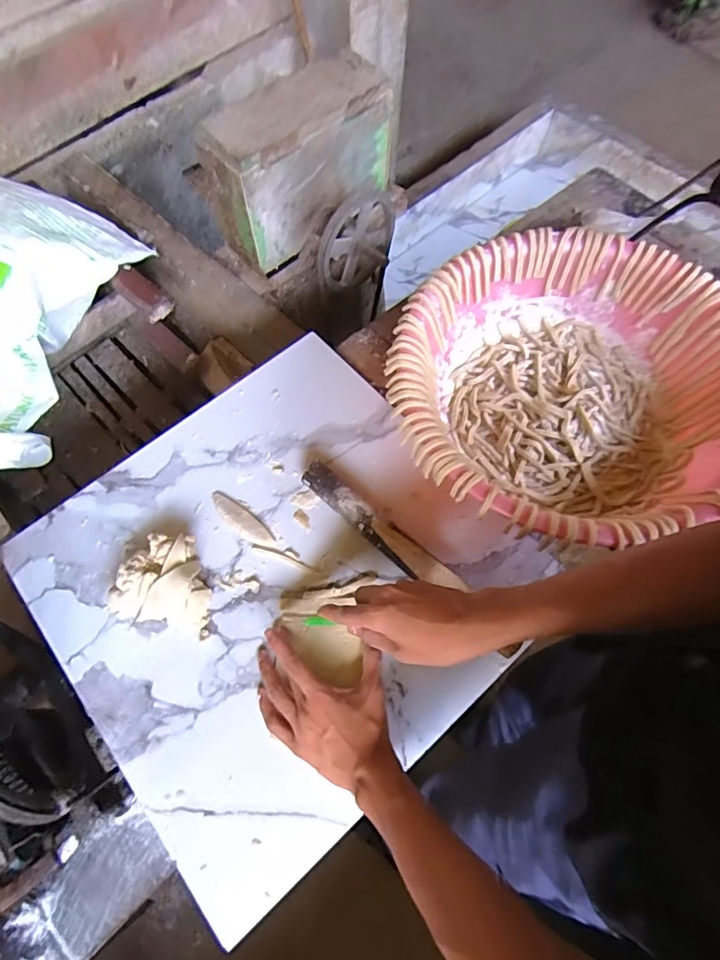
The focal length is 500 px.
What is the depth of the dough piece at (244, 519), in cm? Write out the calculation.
Edge pixels: (214, 491), (274, 547)
True span: about 9.9 cm
Apparent span = sqrt((274 - 214)^2 + (547 - 491)^2) = 82 px
Depth = focal length * true span / apparent span = 500 * 9.9 / 82 = 60.4 cm
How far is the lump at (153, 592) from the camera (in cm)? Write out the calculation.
Edge pixels: (108, 593), (213, 593)
True span: about 11.7 cm
Apparent span = 213 - 108 = 105 px
Depth = focal length * true span / apparent span = 500 * 11.7 / 105 = 55.7 cm
